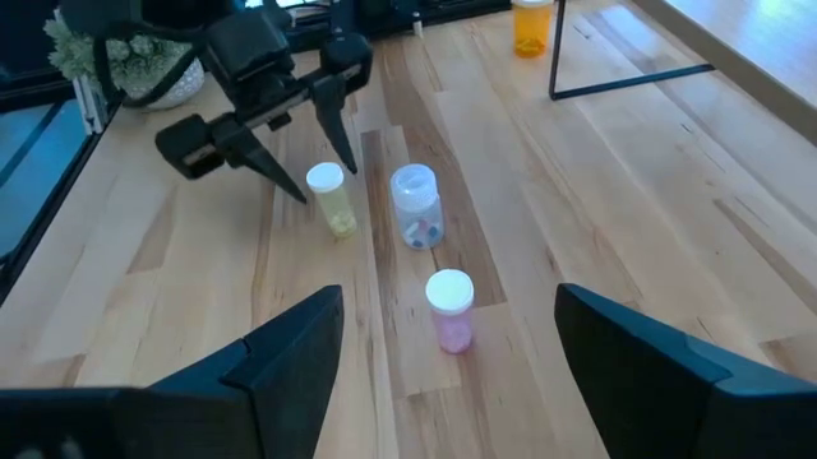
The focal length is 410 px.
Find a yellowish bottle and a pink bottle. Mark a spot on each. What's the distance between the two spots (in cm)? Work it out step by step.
Yellowish bottle: at (531, 29), depth ≈ 47.5 cm
Pink bottle: at (449, 287), depth ≈ 22.9 cm
Difference across the image ≈ 29.0 cm
Depth difference = 47.5 - 22.9 = 24.6 cm
Straight-line distance = sqrt(difference across the image^2 + depth difference^2) = sqrt(29.0^2 + 24.6^2) = 38.0 cm
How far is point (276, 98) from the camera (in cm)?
32.7
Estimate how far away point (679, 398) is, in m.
0.063
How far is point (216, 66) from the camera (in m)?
0.303
